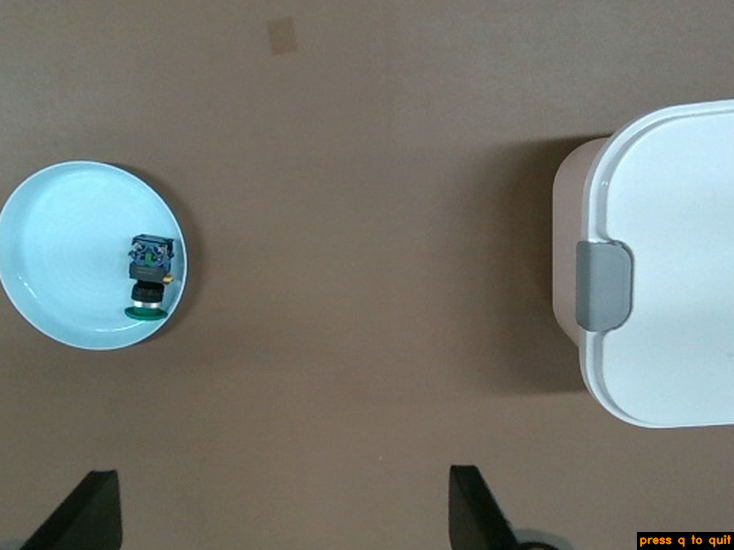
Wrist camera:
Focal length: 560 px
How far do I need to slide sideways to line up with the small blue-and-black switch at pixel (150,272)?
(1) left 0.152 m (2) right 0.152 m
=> 1
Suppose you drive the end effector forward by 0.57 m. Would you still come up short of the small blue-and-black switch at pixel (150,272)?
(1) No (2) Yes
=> 1
